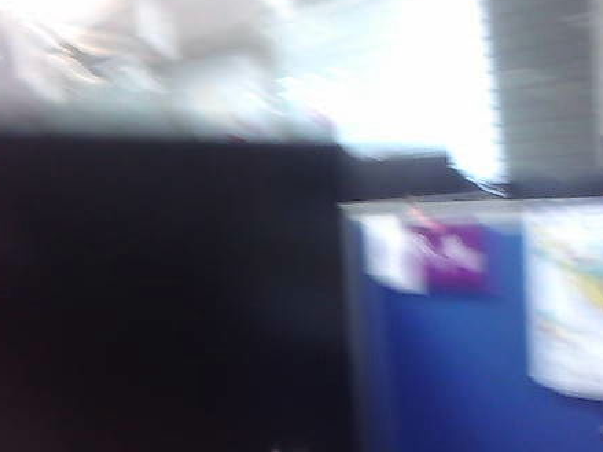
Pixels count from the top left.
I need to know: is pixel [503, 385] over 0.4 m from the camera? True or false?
true
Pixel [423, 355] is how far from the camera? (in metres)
0.846 m
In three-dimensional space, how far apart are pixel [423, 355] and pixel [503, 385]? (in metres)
0.117 m
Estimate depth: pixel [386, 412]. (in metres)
0.905 m
